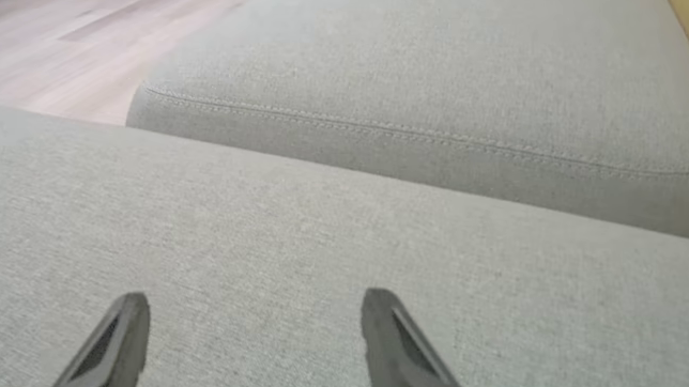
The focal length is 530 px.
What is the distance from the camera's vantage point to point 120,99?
1297 millimetres

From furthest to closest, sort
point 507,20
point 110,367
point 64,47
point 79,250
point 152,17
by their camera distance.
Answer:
point 152,17 > point 64,47 > point 507,20 > point 79,250 > point 110,367

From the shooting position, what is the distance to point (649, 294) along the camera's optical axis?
9.49 inches

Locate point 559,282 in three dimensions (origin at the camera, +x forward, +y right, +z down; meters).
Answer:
(0.240, 0.090, 0.039)

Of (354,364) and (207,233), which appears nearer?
(354,364)

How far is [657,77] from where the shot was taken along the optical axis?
1.732 ft

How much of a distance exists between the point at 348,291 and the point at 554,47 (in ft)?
1.357

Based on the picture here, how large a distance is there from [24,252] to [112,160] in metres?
0.108

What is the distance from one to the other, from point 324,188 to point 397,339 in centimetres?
22.1

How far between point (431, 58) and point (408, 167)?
0.120 m

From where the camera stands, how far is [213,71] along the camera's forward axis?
0.524 metres

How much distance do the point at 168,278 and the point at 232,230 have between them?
47mm

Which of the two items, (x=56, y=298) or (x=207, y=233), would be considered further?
(x=207, y=233)

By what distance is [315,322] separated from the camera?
7.96 inches

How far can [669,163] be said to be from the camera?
437 mm

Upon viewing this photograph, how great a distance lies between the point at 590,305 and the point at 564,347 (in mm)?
33

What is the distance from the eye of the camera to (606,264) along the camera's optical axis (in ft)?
0.853

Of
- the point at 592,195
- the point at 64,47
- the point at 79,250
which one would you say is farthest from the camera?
the point at 64,47

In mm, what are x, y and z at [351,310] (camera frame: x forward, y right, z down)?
(210, 3, 47)

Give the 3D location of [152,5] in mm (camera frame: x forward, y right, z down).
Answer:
(2031, -738, -724)

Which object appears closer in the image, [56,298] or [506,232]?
[56,298]

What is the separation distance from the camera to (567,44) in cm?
55.7

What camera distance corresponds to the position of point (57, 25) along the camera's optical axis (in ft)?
5.950
